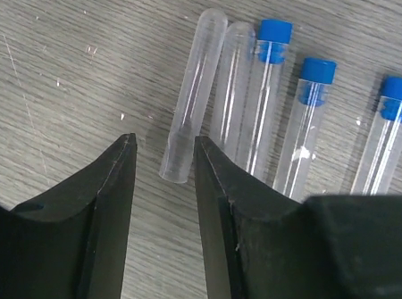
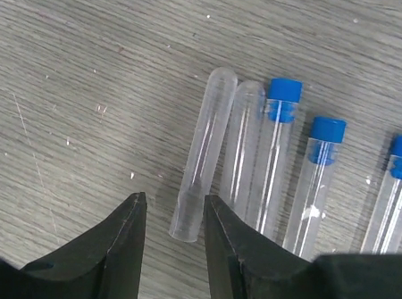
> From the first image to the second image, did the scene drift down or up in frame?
down
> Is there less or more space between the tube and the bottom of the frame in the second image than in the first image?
less
